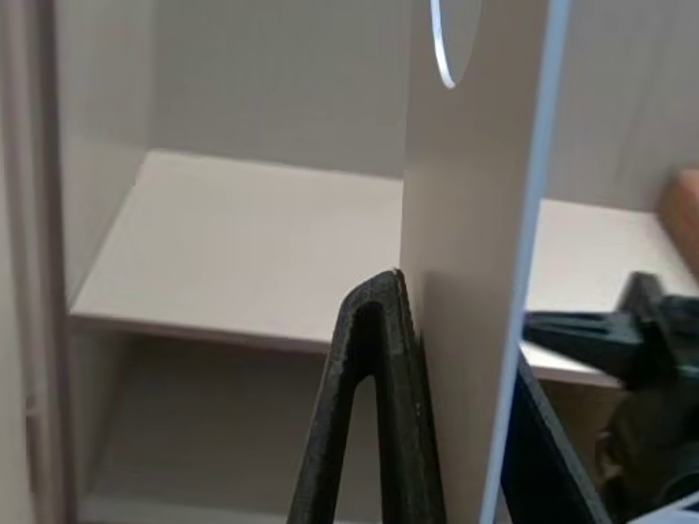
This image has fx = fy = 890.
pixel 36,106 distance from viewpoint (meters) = 0.85
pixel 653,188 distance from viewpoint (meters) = 1.47
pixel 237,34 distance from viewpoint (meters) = 1.26
